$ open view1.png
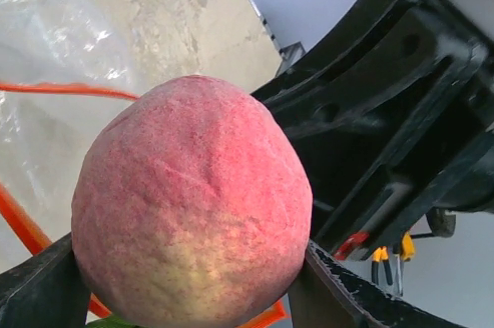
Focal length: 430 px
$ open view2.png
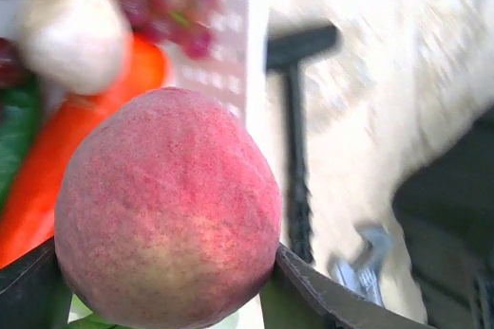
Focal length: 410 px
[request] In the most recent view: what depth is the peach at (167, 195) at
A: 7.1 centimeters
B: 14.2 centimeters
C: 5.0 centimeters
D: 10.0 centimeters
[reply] D
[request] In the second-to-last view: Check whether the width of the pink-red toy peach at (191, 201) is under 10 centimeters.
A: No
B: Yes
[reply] B
